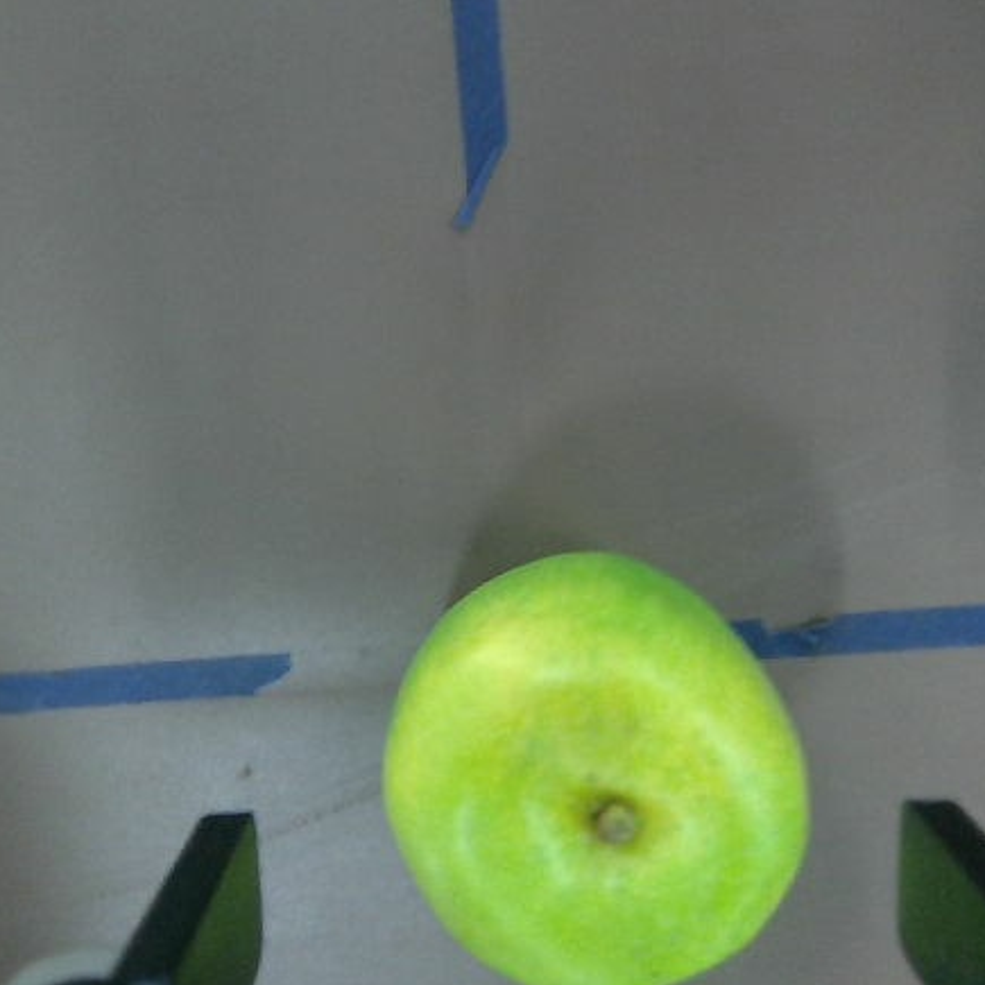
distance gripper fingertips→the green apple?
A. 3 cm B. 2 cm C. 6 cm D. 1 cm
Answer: A. 3 cm
